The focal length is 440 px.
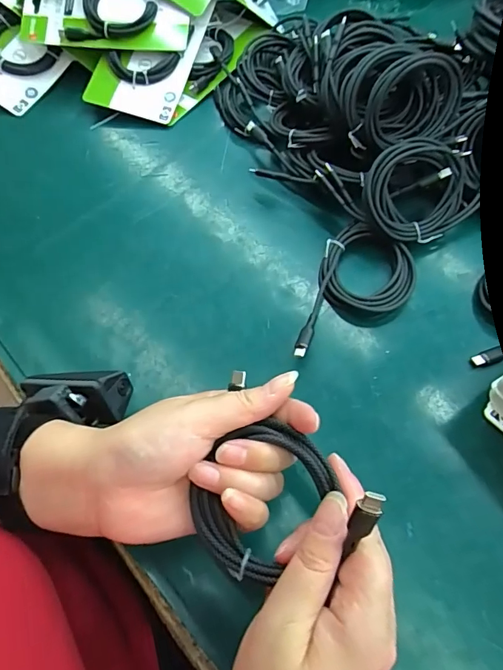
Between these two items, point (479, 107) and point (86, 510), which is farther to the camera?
point (479, 107)

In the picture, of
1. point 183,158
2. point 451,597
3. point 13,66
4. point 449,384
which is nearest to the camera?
point 451,597

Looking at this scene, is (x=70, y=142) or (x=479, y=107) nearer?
(x=479, y=107)

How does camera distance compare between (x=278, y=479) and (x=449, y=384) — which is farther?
(x=449, y=384)

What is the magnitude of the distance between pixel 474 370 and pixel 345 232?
0.15 m

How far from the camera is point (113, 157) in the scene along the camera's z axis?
0.45 metres

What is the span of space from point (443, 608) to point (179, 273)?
30.8 cm

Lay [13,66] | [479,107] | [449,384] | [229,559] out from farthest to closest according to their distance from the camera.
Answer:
[13,66]
[479,107]
[449,384]
[229,559]

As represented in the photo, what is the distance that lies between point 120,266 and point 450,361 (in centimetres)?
28.7

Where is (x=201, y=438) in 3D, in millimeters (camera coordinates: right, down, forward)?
(-25, 53, 221)

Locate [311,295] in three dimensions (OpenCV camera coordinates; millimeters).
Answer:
(50, -33, 367)

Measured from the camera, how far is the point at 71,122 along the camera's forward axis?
0.49m

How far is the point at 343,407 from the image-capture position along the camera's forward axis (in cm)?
32.8

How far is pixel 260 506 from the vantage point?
0.22 metres

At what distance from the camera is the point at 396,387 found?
33.5 cm

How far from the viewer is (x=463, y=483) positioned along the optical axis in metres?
0.30

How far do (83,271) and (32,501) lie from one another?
0.700ft

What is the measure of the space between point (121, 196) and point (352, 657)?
0.40m

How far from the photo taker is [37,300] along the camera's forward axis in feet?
1.24

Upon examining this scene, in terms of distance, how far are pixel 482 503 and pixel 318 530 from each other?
15.4 cm

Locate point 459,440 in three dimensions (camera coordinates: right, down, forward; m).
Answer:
(0.149, 0.076, 0.313)

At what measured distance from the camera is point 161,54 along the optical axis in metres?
0.47

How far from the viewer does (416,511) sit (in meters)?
0.29
